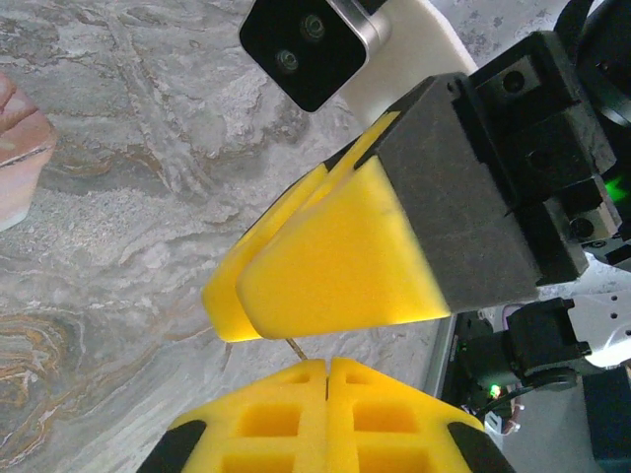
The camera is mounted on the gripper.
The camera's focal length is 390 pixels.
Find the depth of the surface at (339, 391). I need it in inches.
Roughly 2.9 inches from the viewpoint.

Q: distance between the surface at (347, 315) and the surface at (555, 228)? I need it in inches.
Best guess: 2.6 inches.

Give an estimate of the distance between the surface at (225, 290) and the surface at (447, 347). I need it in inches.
Around 17.6 inches, point to point.

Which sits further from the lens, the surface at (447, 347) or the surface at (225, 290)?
Probably the surface at (447, 347).

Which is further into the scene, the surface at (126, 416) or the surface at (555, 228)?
The surface at (126, 416) is more distant.

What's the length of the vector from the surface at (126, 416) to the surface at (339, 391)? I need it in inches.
Around 8.6 inches.

